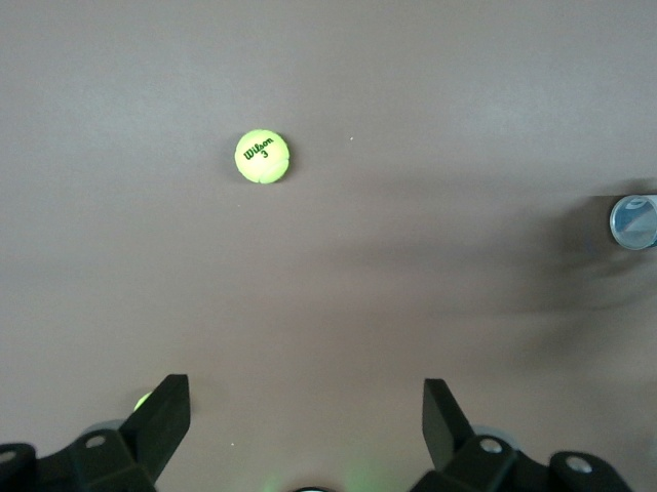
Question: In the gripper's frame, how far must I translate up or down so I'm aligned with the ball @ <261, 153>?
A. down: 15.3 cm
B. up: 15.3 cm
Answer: B.

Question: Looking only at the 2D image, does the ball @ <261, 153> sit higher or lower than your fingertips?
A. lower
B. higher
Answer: B.

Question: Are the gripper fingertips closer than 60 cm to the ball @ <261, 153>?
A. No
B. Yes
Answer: B.

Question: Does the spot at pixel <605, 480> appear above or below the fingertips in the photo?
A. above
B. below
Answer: B.

